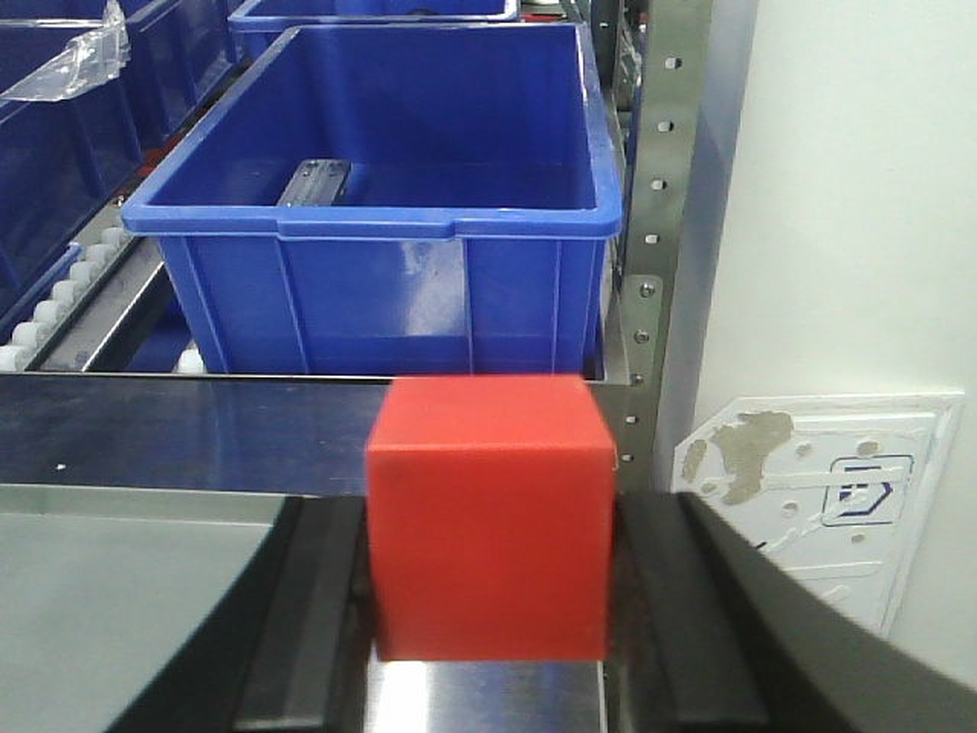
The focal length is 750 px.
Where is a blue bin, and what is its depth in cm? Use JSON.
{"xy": [455, 258], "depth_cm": 54.3}
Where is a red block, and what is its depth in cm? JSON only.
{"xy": [490, 469], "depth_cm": 9.6}
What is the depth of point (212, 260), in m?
0.549
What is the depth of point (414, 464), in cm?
9.5
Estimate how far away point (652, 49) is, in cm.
61.1
